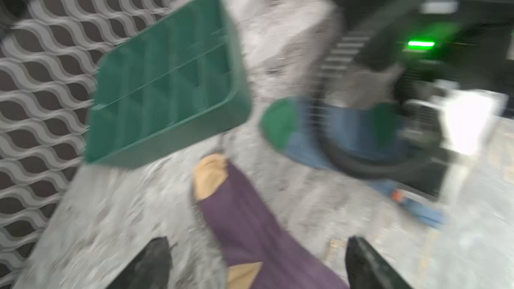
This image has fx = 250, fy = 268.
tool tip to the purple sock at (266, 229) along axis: 17 cm.
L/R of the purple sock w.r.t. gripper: Right.
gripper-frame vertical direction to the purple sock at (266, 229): Down.
